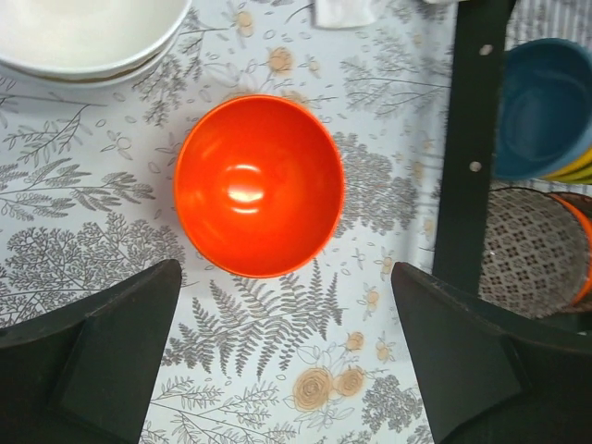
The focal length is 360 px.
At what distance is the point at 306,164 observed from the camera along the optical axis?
25.1 cm

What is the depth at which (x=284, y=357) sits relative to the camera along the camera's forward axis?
305mm

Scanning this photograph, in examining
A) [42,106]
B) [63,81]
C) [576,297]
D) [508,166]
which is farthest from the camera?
[508,166]

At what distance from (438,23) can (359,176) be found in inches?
6.75

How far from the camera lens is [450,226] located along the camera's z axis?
1.030 feet

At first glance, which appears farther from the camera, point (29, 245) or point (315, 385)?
point (315, 385)

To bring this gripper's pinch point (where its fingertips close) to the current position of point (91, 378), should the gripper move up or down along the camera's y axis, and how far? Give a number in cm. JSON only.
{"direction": "down", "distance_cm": 1.8}

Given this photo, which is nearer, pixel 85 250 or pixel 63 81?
pixel 63 81

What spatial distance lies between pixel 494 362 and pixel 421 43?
337 millimetres

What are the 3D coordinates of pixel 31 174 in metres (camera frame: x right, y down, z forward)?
(-0.155, -0.031, 0.217)

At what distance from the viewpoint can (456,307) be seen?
9.4cm

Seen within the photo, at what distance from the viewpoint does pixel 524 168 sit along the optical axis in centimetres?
30.1

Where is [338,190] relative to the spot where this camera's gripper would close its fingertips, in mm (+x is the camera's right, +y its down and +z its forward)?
(35, -42, 99)

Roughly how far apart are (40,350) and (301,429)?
0.303 metres

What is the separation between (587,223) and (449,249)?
0.358 ft

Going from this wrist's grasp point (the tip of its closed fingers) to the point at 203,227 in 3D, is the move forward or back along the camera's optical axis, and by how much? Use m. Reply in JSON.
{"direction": "forward", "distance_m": 0.072}

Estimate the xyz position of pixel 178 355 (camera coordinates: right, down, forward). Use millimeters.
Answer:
(-81, 96, 266)

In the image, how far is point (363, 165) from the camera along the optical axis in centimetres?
32.1

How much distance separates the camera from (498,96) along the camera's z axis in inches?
11.05

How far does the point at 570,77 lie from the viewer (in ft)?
0.969

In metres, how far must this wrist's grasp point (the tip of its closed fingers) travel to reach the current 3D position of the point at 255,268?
0.083

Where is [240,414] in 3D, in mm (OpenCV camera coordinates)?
(-39, 154, 293)

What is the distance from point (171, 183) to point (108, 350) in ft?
0.572

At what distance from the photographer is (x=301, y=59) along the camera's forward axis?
285 millimetres

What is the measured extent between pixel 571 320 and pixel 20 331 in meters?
0.509

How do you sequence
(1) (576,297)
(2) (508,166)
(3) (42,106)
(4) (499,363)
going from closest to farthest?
(4) (499,363), (3) (42,106), (1) (576,297), (2) (508,166)

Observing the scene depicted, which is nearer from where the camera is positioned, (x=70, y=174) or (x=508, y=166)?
(x=70, y=174)
